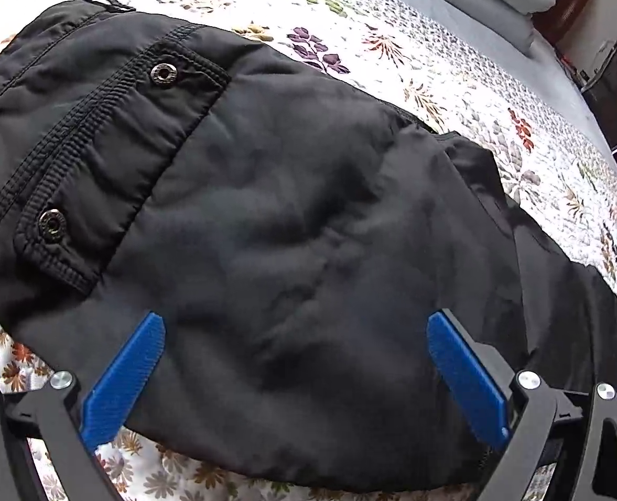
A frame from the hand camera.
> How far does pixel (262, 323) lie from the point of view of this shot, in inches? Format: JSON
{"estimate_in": 4.5}
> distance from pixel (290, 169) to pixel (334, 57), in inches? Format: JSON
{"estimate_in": 8.2}
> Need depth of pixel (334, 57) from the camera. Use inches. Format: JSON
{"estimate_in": 10.8}
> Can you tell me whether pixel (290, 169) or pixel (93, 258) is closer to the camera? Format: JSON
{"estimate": "pixel (93, 258)"}
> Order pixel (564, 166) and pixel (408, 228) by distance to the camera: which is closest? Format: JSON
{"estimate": "pixel (408, 228)"}
